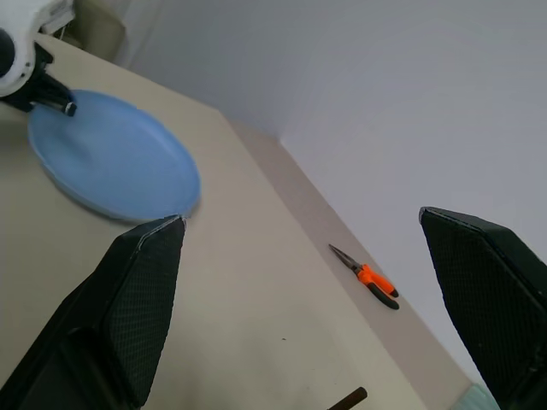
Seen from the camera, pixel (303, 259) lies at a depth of 52 cm.
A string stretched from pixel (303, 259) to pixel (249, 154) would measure 29 cm.
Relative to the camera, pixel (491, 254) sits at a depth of 7 cm.
